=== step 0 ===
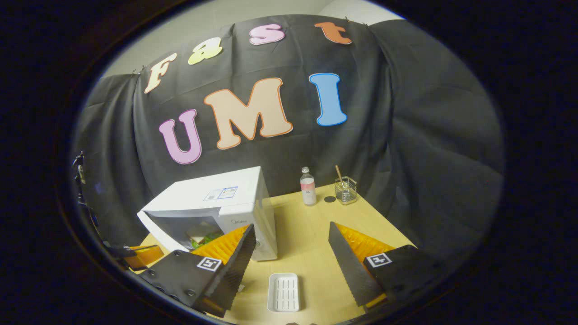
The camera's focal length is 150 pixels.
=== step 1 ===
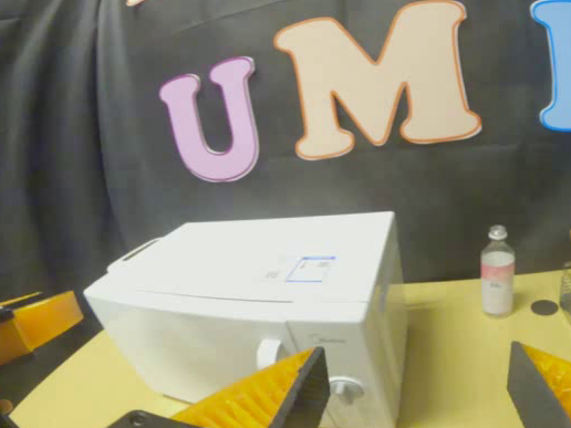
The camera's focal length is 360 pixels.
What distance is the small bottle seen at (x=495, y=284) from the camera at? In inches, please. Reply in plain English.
The estimated depth of the small bottle seen at (x=495, y=284) from the camera is 20.4 inches.
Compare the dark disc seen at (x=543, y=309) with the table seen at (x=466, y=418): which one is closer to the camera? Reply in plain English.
Out of the dark disc seen at (x=543, y=309) and the table seen at (x=466, y=418), closest to the camera is the table.
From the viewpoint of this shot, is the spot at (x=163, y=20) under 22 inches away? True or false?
false
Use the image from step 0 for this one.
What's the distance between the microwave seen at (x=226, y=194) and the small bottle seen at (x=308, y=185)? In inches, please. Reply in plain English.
The vector from the microwave seen at (x=226, y=194) to the small bottle seen at (x=308, y=185) has a length of 13.5 inches.
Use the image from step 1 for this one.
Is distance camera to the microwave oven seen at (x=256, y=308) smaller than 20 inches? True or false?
true
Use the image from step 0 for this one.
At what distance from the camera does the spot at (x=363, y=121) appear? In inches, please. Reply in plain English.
Looking through the camera, the spot at (x=363, y=121) is about 24.7 inches away.
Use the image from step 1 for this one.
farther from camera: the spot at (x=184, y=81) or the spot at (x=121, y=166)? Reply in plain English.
Depth comparison of the spot at (x=184, y=81) and the spot at (x=121, y=166): the farther is the spot at (x=121, y=166).
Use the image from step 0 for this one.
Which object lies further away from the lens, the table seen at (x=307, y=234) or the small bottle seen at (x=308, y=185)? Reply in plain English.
From the camera's viewpoint, the farther of the table seen at (x=307, y=234) and the small bottle seen at (x=308, y=185) is the small bottle.
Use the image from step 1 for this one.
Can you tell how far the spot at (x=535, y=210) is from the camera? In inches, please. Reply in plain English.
The camera's distance to the spot at (x=535, y=210) comes out to 22.1 inches.
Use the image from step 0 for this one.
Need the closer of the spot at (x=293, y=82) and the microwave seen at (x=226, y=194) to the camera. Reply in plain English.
When the spot at (x=293, y=82) and the microwave seen at (x=226, y=194) are compared by distance to the camera, the closer is the microwave seen at (x=226, y=194).
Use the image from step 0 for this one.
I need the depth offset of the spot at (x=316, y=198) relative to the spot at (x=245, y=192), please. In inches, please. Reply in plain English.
The depth offset of the spot at (x=316, y=198) relative to the spot at (x=245, y=192) is 11.1 inches.
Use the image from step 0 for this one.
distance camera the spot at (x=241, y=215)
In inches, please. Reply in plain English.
The distance from the camera to the spot at (x=241, y=215) is 10.7 inches.
